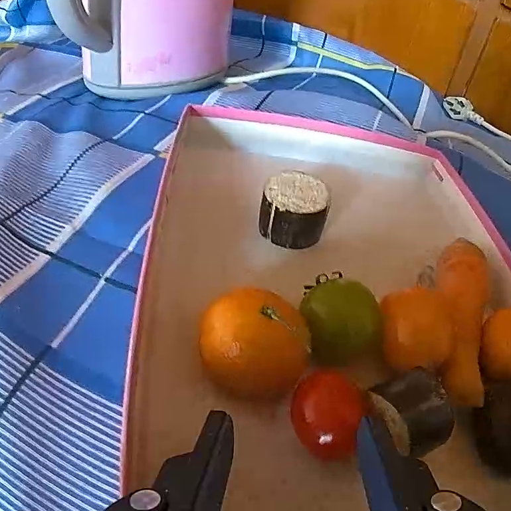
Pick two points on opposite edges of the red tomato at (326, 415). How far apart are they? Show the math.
Physical span ≈ 3.0 cm
Edge pixels: (311, 455), (343, 373)
Span in the image = √((343 - 311)² + (455 - 373)²) = 88 px
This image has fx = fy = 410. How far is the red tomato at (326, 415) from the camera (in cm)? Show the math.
Distance = focal length × physical span / span in the image = 410 × 3.0 / 88 = 14.0 cm
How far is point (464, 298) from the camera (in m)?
0.18
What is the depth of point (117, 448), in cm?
12.9
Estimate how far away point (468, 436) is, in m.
0.16
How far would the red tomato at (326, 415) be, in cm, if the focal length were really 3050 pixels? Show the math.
Distance = focal length × physical span / span in the image = 3050 × 3.0 / 88 = 104.0 cm
